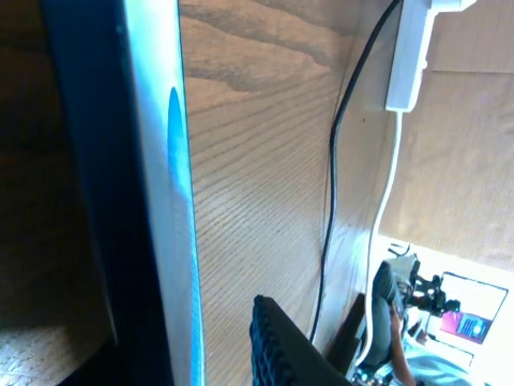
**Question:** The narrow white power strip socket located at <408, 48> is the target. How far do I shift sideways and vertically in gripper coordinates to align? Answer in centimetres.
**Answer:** The sideways and vertical offset from the gripper's axis to the narrow white power strip socket located at <408, 48> is 20.5 cm right and 4.9 cm up.

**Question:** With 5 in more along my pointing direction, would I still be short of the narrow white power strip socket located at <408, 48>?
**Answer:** Yes.

